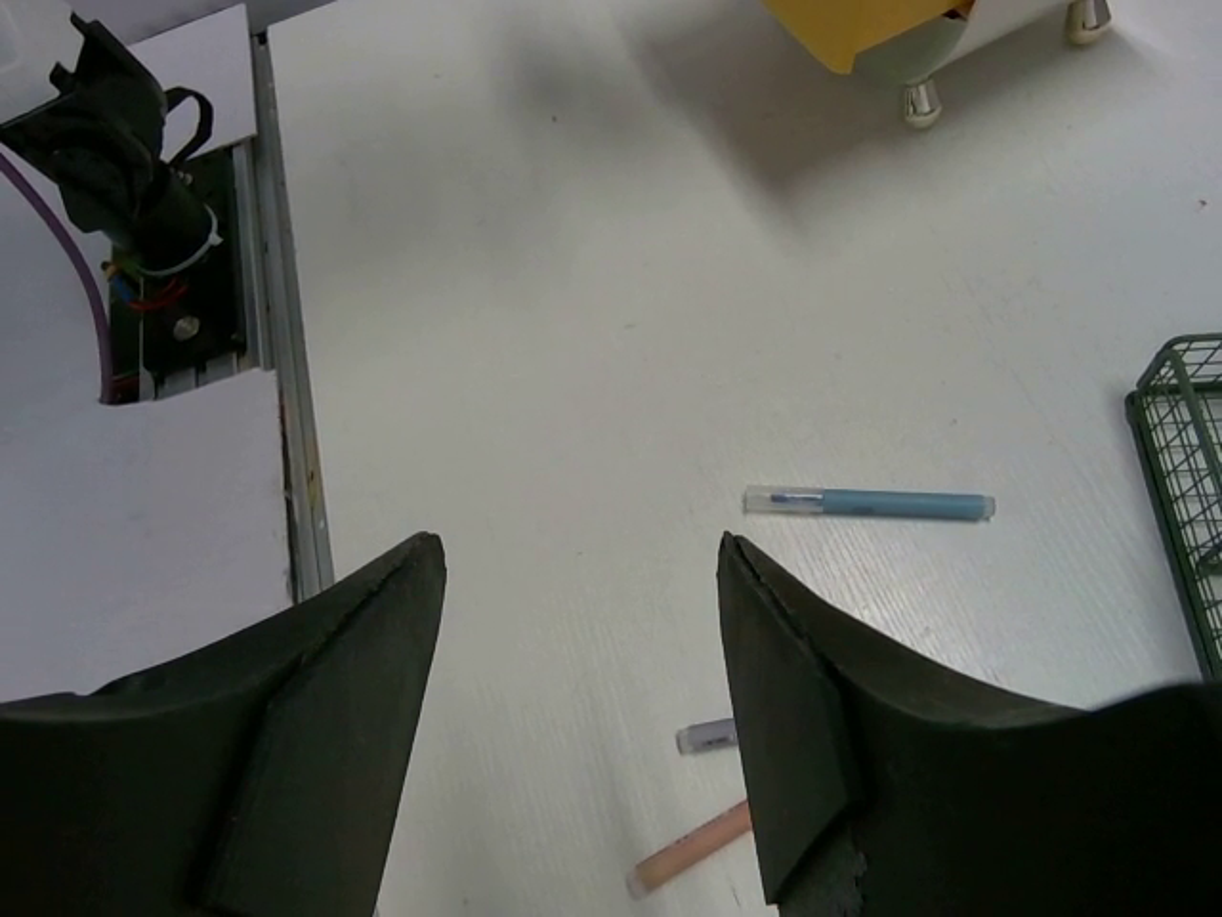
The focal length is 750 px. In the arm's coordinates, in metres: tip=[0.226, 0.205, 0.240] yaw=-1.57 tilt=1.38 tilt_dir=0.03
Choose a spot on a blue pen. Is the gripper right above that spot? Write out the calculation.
Blue pen: pixel (799, 501)
Spot straight below the gripper: (672, 731)
Error right in the picture ≈ 0.068 m
Error up in the picture ≈ 0.108 m
Picture right, in the arm's axes = (cos(yaw), sin(yaw)) = (cos(-1.57), sin(-1.57)) = (0.001, -1.000)
Picture up, in the arm's axes = (-sin(yaw), cos(yaw)) = (1.000, 0.001)
Move = error right × picture right + error up × picture up = 0.068 × (0.001, -1.000) + 0.108 × (1.000, 0.001) = (0.108, -0.068) m
Goal = tip + move = (0.226, 0.205) + (0.108, -0.068) = (0.334, 0.137) m
Distance to move = √(0.108² + (-0.068)²) = 0.128 m
Lined up (within 0.02 m)? 0.128 ≥ 0.02, so no
